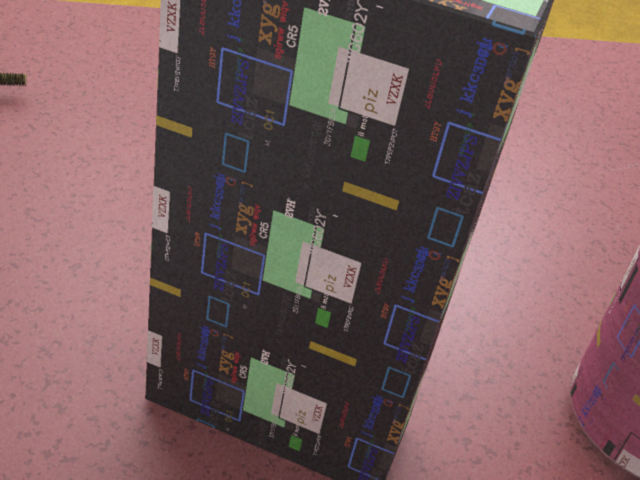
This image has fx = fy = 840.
Prompt: what is distance between point 317,457 and point 415,320
Give it in cm. Answer in JSON.
Response: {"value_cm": 8.1}

Prompt: Give me the range from the camera to point 504,266. Give it in cm. Answer in JSON.
Response: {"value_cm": 42.3}

Prompt: Which is at a greater distance from the camera, point 633,143 or point 415,320? Answer in JSON.
Response: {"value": "point 633,143"}

